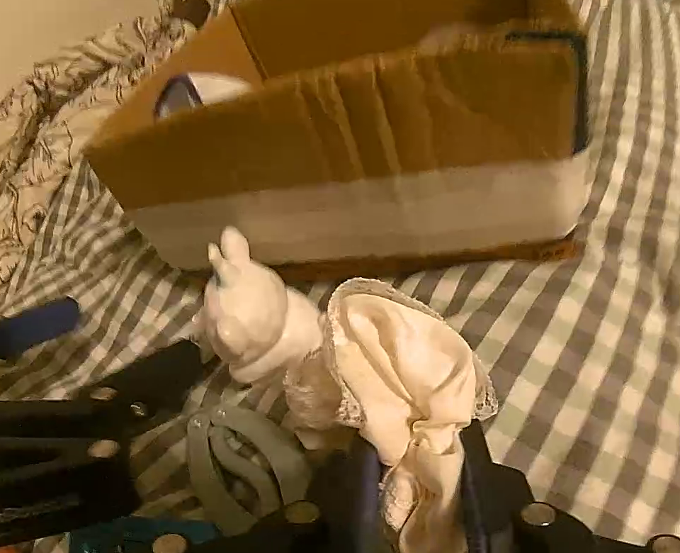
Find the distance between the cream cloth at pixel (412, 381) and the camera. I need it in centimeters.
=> 10.7 centimeters
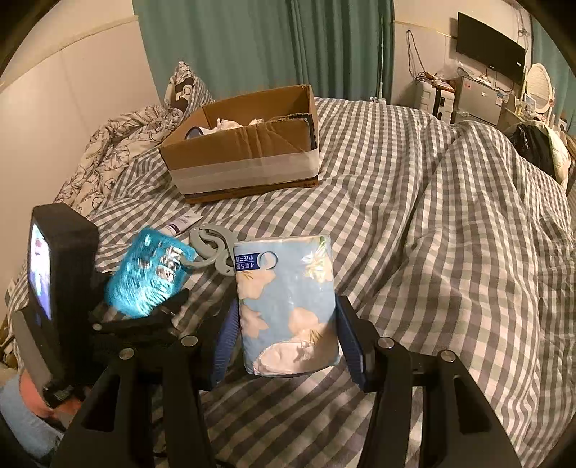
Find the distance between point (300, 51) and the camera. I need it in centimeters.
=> 150.3 centimeters
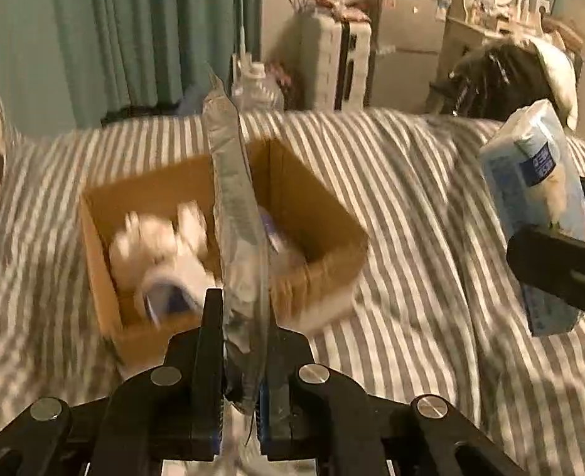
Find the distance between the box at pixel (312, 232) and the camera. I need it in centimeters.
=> 39.3 centimeters
